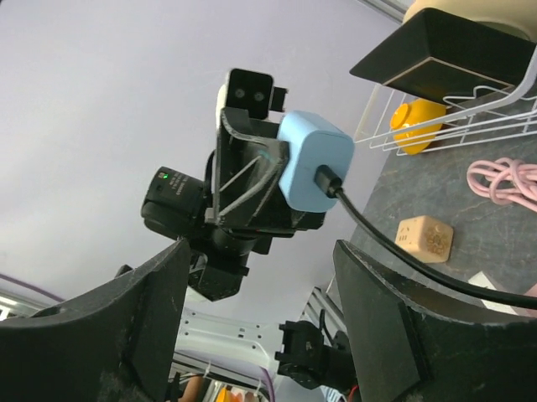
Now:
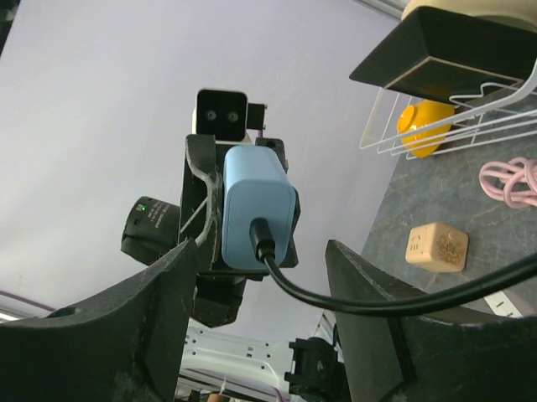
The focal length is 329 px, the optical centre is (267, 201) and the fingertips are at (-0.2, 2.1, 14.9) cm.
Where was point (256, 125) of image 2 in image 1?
[277, 107]
